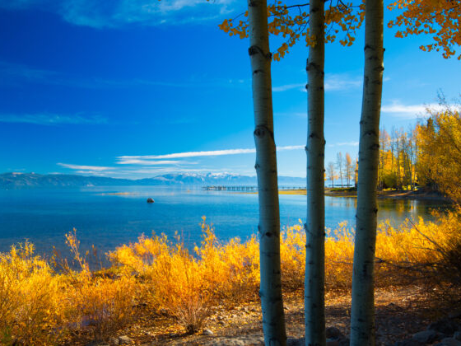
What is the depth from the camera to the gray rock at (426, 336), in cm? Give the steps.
Edges: (412, 339), (438, 332)
Physical span across the view: about 28.5 cm
Apparent span = sqrt((438 - 412)^2 + (339 - 332)^2) = 27 px
Focal length: about 360 px
Distance from the camera = focal length * physical span / apparent span = 360 * 28.5 / 27 = 380.0 cm
